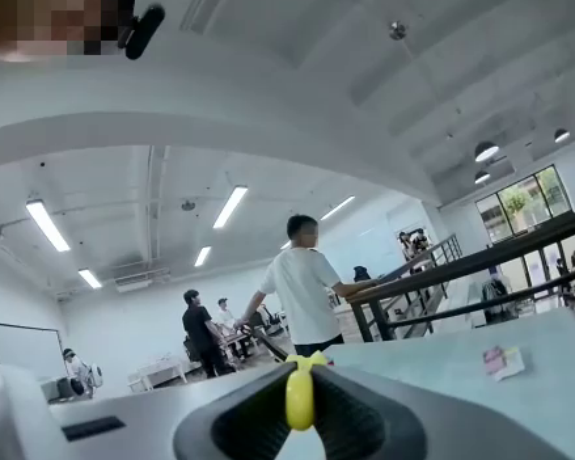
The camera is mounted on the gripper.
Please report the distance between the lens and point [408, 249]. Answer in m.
4.42m
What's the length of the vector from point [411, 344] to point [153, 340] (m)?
5.83m
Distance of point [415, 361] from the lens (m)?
0.52m
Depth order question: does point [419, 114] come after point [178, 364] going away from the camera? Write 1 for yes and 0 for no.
0
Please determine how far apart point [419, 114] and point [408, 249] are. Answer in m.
3.08m
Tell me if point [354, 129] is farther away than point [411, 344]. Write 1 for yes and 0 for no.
1
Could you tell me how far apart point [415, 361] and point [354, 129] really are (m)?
2.61m
